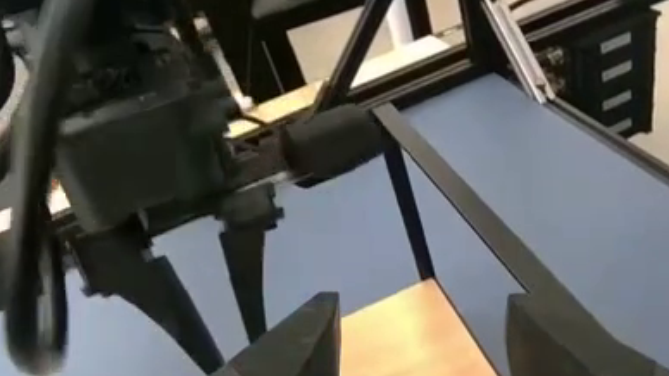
Q1. Calculate the distance from pixel (337, 288) to pixel (252, 290). (in inches) Answer in a sentence.
A1. The real-world distance between pixel (337, 288) and pixel (252, 290) is approximately 8.7 inches.

Q2. Please report the distance between the lens and pixel (266, 0). (in inches) Tell me briefly.
A2. The depth at pixel (266, 0) is 39.8 inches.

Q3. how far away is pixel (337, 288) from the camera in this shot
(in inches) Tell me briefly.
A3. The depth of pixel (337, 288) is 18.1 inches.

Q4. Is the gap between the camera and pixel (659, 240) smaller than 23 inches?
A4. Yep.

Q5. Tell me the distance from the camera to pixel (466, 340). (in inches) Tell me briefly.
A5. The depth at pixel (466, 340) is 12.9 inches.

Q6. More than 9 inches between the camera and pixel (435, 326)?
A6. Yep.

Q7. How far back from the lens is pixel (252, 290) (inches)? Tell me briefly.
A7. The camera is separated from pixel (252, 290) by 9.7 inches.

Q8. What distance separates pixel (630, 133) from pixel (435, 326) (inches)? Tell me briefly.
A8. Pixel (630, 133) and pixel (435, 326) sit about 23.1 inches from each other.

